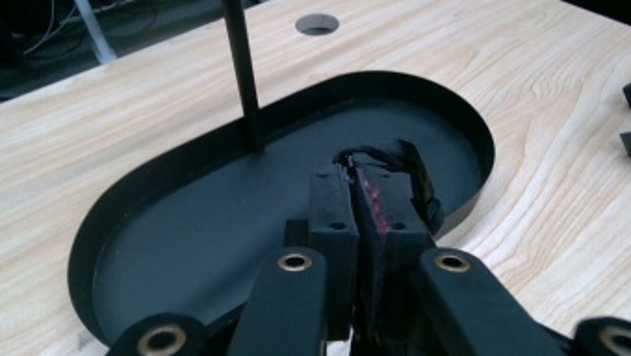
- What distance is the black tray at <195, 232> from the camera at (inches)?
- About 10.8 inches
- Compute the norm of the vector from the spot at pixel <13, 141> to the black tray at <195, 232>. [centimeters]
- About 20.2 centimeters
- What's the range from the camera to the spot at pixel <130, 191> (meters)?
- About 0.279 meters
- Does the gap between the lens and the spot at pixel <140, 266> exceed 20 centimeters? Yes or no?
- Yes
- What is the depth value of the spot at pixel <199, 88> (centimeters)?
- About 38.4 centimeters
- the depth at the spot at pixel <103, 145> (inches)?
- About 13.3 inches
